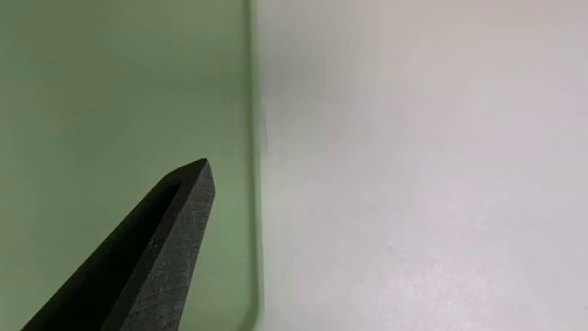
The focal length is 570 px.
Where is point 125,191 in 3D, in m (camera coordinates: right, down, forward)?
(-0.086, 0.014, 0.310)

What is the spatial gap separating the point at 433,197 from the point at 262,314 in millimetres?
115

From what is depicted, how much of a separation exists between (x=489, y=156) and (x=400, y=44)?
0.081 metres

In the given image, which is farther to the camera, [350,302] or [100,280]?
[350,302]

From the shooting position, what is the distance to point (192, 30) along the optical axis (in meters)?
0.313

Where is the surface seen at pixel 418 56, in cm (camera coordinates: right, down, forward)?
(7.0, -6.1, 31.4)

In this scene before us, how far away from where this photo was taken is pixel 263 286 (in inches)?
12.19

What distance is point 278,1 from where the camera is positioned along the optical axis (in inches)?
12.38

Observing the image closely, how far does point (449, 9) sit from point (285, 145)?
120mm

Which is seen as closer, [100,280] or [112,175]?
[100,280]

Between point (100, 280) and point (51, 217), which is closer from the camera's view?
point (100, 280)

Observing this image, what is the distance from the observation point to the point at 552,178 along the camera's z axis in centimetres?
31.2

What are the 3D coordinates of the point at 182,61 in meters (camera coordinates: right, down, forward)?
(-0.057, -0.054, 0.312)

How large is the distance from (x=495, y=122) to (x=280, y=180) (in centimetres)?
12.6

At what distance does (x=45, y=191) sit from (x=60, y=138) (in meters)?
0.028

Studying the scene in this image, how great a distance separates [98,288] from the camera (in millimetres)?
88

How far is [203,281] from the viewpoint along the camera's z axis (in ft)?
1.016

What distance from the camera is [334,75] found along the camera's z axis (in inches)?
12.34

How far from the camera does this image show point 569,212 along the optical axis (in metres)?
0.311

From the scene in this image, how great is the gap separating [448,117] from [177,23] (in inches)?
6.07

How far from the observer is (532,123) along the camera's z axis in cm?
31.3
